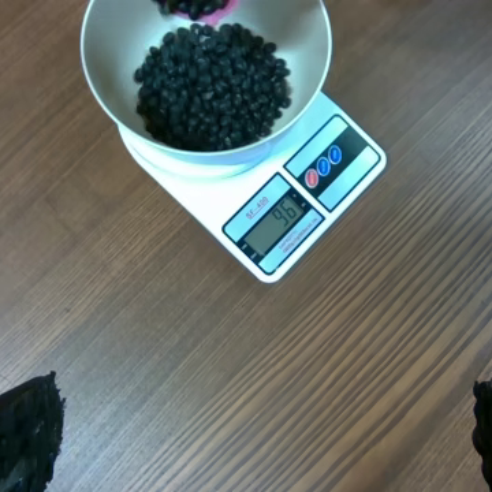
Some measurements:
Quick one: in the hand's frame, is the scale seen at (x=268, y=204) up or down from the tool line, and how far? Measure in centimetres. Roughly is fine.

down by 6 cm

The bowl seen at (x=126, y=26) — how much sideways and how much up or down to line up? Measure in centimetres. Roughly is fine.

left by 11 cm, up by 7 cm

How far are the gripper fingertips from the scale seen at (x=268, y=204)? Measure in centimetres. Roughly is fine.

27 cm

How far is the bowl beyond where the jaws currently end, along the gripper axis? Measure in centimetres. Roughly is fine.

29 cm

